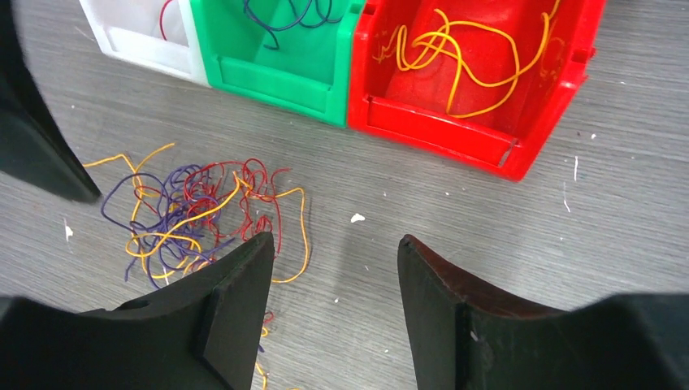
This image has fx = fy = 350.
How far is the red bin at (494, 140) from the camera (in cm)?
18.8
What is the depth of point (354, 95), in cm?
22.7
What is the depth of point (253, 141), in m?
0.30
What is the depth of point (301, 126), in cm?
28.9
